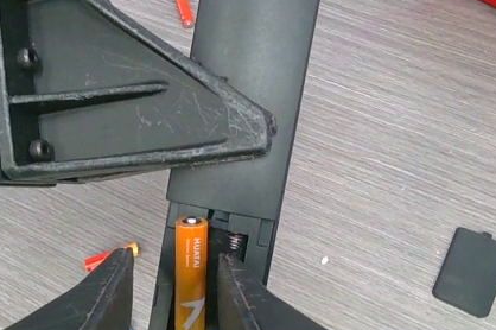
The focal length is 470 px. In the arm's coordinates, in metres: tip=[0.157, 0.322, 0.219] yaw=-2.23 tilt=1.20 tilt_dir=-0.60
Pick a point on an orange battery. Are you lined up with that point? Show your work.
Orange battery: at (192, 229)
Going straight down, the gripper lands at: (173, 264)
Error right in the image ≈ 0.007 m
Error up in the image ≈ 0.009 m
Image right, in the arm's axes = (cos(yaw), sin(yaw)) = (cos(-2.23), sin(-2.23)) = (-0.612, -0.790)
Image up, in the arm's axes = (-sin(yaw), cos(yaw)) = (0.790, -0.612)
Move = error right × image right + error up × image up = 0.007 × (-0.612, -0.790) + 0.009 × (0.790, -0.612) = (0.003, -0.011) m
New position = tip + move = (0.157, 0.322) + (0.003, -0.011) = (0.160, 0.311) m
Length of the move = √(0.003² + (-0.011)²) = 0.011 m
Lined up (within 0.02 m)? 0.011 < 0.02, so yes
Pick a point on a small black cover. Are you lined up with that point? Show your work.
Small black cover: at (477, 259)
Going straight down, the gripper lands at: (173, 264)
Error right in the image ≈ 0.185 m
Error up in the image ≈ 0.041 m
Image right, in the arm's axes = (cos(yaw), sin(yaw)) = (cos(-2.23), sin(-2.23)) = (-0.612, -0.790)
Image up, in the arm's axes = (-sin(yaw), cos(yaw)) = (0.790, -0.612)
Move = error right × image right + error up × image up = 0.185 × (-0.612, -0.790) + 0.041 × (0.790, -0.612) = (-0.081, -0.171) m
New position = tip + move = (0.157, 0.322) + (-0.081, -0.171) = (0.076, 0.151) m
Length of the move = √((-0.081)² + (-0.171)²) = 0.189 m
Lined up (within 0.02 m)? 0.189 ≥ 0.02, so no
